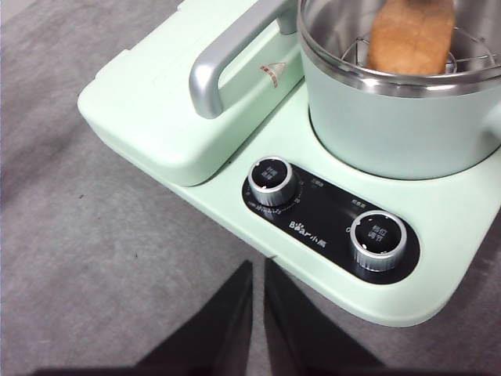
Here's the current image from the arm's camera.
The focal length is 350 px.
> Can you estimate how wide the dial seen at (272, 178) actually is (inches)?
Just about 1.3 inches.
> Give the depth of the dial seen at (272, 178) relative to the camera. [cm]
Its depth is about 25.2 centimeters.
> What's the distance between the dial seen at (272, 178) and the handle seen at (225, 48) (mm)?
They're about 102 millimeters apart.
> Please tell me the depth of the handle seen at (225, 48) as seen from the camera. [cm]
Close to 26.1 centimeters.
